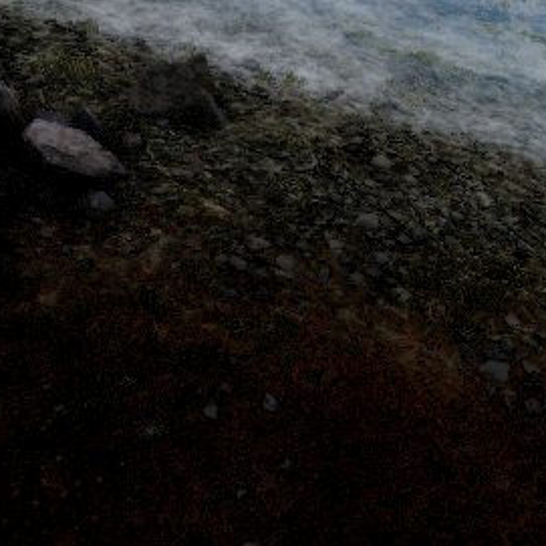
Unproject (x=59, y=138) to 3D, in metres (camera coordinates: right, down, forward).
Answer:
(-1.89, -1.22, 5.79)

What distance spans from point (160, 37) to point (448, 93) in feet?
15.0

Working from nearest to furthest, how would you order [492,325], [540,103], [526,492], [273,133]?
[526,492], [492,325], [273,133], [540,103]

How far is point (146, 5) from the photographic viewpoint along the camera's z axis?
34.5 ft

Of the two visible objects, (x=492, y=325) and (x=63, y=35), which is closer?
(x=492, y=325)

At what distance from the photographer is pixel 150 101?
759cm

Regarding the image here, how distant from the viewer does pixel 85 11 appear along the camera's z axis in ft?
32.1

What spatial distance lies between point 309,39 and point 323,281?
6266mm

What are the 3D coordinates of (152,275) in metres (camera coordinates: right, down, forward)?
(-0.91, -0.02, 5.12)

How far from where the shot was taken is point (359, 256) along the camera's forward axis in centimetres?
576

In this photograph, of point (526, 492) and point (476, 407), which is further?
point (476, 407)

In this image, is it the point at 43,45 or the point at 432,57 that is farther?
the point at 432,57

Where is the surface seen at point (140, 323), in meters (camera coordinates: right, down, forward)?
(-0.91, 0.32, 4.73)

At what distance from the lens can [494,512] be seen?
3.94 m

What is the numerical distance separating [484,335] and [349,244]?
150 cm

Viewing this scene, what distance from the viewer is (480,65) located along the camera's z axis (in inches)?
441

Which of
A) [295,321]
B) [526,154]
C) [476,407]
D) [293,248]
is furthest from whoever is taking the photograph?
[526,154]

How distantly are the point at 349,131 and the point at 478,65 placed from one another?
470 centimetres

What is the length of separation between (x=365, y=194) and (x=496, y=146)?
285cm

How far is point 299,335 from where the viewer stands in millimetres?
4842

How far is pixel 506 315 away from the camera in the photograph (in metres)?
5.51

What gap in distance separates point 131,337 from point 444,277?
2820 mm

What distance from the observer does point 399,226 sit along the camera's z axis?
6295mm
